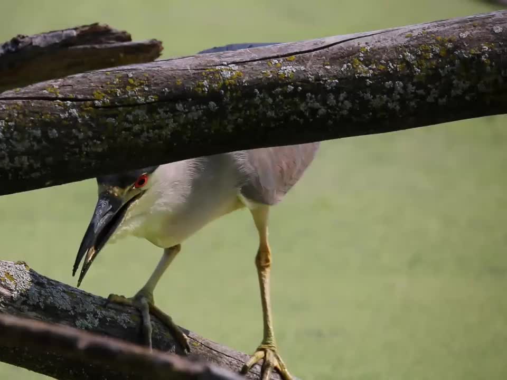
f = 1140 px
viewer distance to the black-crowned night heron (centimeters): 92.2
